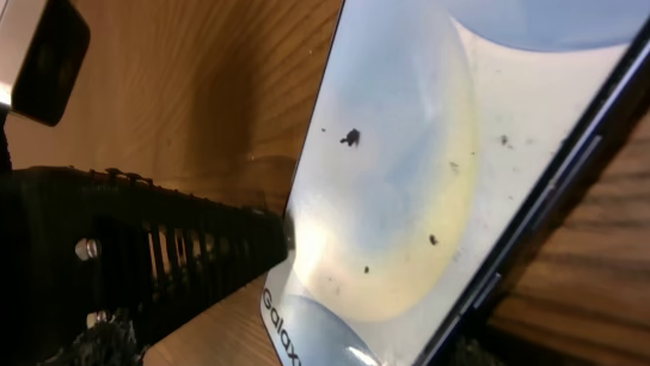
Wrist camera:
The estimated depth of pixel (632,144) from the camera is 70 millimetres.
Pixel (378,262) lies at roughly 110 millimetres from the camera.
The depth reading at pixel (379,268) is 110 millimetres.
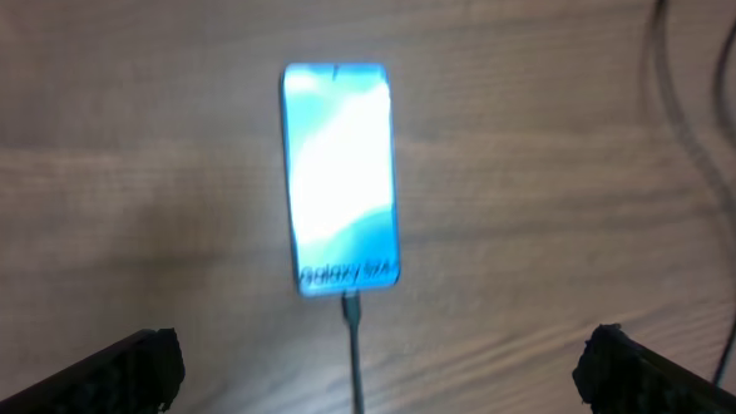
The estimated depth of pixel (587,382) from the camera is 93 millimetres.
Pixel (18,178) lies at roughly 243 millimetres from the camera.
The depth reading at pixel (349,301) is 293 millimetres.
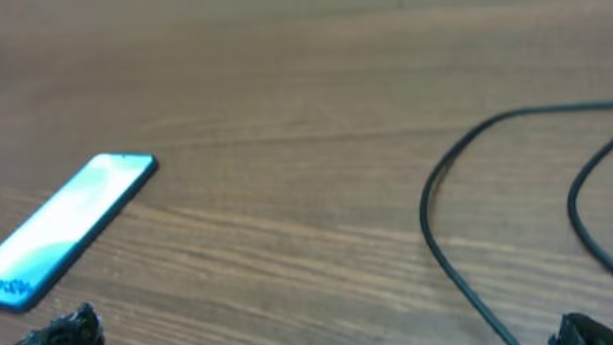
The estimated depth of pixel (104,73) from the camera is 641 millimetres.
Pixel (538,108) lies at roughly 345 millimetres from the camera.
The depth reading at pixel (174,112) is 494 millimetres.
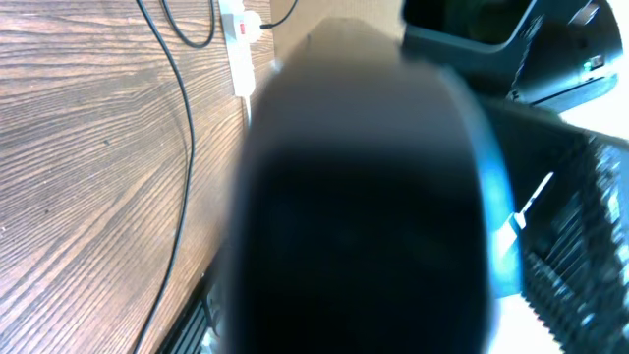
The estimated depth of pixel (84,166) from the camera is 283 millimetres.
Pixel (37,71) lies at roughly 241 millimetres from the camera.
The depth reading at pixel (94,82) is 292 millimetres.
